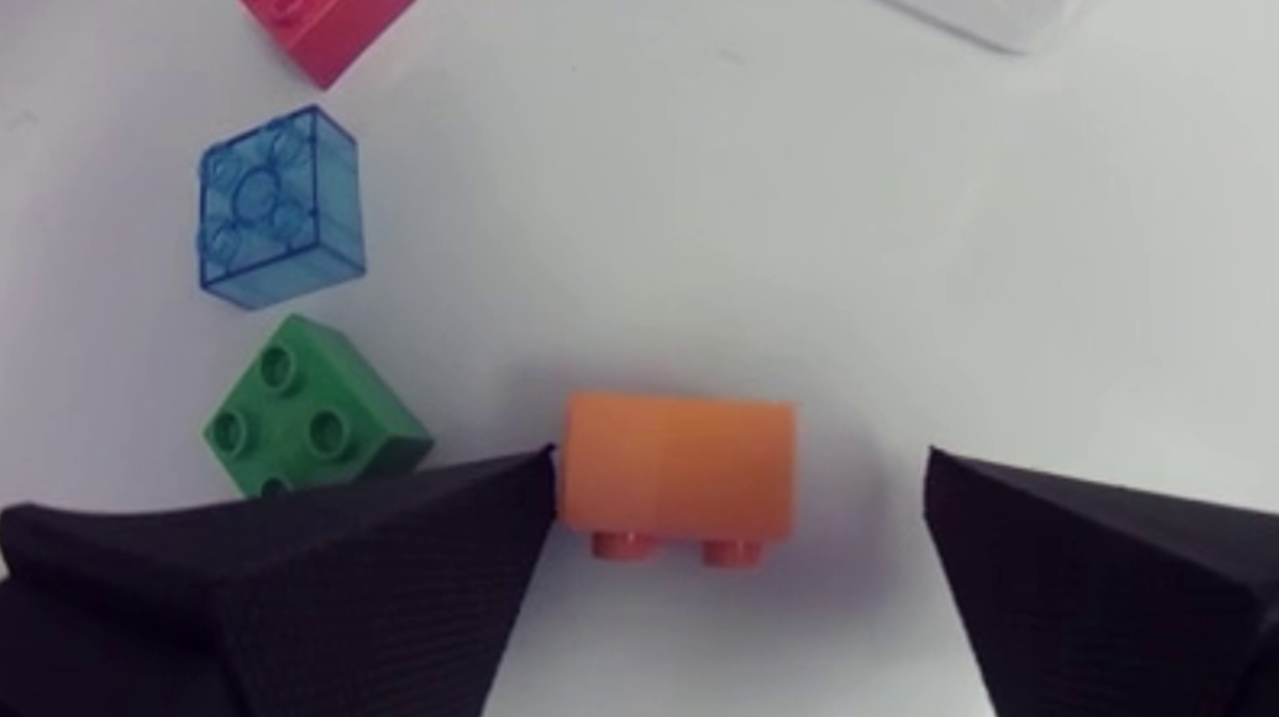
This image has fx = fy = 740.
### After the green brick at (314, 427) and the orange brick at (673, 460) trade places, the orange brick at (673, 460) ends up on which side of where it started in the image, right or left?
Left

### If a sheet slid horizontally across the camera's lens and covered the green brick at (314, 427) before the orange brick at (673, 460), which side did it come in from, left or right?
Left

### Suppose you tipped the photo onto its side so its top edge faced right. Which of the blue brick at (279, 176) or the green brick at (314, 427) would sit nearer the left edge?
The green brick

